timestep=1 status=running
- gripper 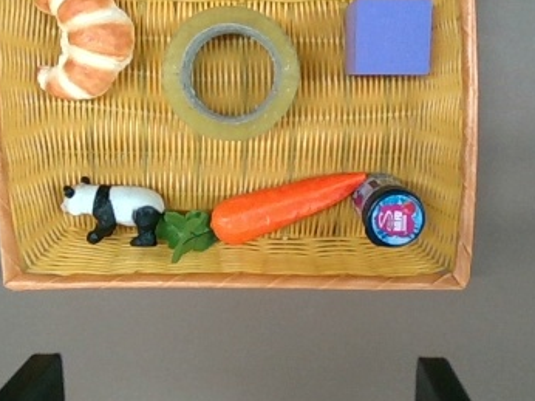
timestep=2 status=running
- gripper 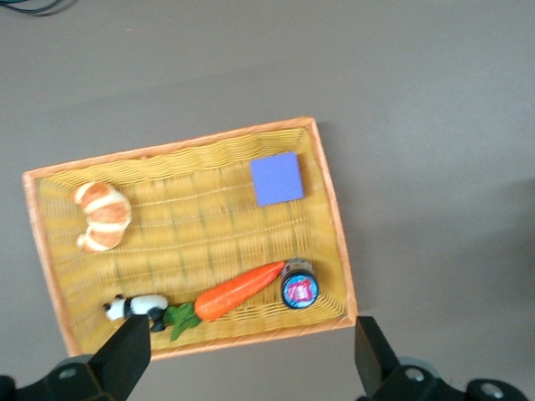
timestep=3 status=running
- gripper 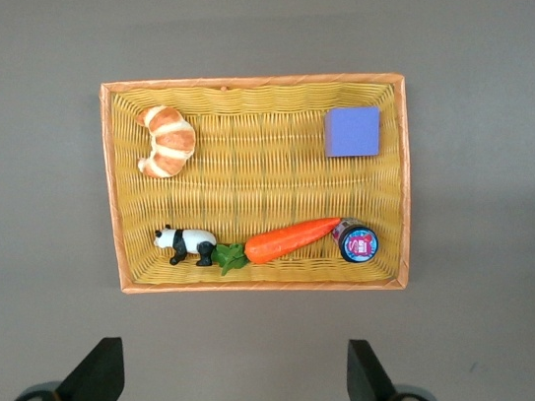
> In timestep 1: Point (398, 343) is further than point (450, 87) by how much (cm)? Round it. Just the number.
9
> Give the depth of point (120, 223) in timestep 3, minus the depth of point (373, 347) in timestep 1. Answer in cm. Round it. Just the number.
-8
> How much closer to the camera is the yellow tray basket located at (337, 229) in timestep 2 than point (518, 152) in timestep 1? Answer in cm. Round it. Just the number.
11
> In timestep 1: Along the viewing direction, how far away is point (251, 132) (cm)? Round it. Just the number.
50
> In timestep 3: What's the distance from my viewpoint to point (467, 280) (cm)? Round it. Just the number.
58
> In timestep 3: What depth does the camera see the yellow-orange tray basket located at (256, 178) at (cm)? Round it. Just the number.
56
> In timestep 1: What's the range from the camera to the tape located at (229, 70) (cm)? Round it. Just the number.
54
